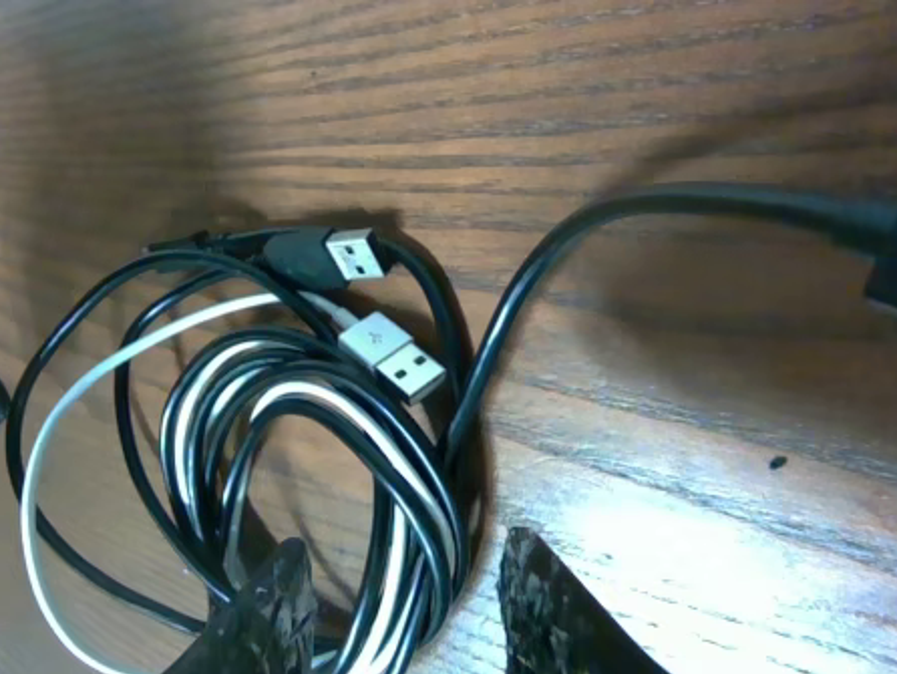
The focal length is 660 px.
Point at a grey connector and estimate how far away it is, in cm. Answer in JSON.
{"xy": [377, 341], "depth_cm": 15.8}
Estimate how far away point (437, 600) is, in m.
0.148
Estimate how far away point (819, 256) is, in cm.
11.1
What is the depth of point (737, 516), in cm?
12.2
